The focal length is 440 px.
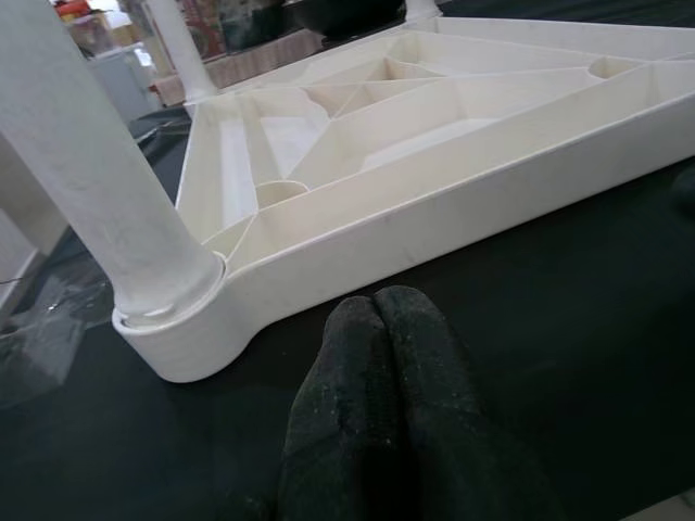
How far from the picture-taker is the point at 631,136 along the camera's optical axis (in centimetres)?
19.2

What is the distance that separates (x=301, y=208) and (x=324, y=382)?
0.475 ft

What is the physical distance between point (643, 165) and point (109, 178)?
0.735ft

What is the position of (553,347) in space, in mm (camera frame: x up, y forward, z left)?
(-31, 156, -71)

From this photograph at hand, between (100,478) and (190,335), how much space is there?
65mm

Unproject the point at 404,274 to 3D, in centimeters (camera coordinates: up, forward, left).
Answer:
(-0.7, 20.4, -2.4)

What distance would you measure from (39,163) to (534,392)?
17.2 centimetres

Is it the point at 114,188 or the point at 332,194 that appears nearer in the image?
the point at 114,188

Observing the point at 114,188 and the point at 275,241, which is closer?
the point at 114,188

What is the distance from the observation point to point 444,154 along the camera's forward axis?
21.0 centimetres

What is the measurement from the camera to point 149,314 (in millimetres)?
165

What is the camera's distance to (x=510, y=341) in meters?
0.16

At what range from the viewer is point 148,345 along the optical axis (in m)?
0.17

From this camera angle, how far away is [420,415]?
2.37 inches

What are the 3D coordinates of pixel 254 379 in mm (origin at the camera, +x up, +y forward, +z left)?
(-51, 186, 41)

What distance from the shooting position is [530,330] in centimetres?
16.4

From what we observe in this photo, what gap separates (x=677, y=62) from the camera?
212mm

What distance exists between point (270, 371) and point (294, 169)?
0.12 meters

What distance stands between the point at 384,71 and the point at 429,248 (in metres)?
0.32

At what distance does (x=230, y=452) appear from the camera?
163mm
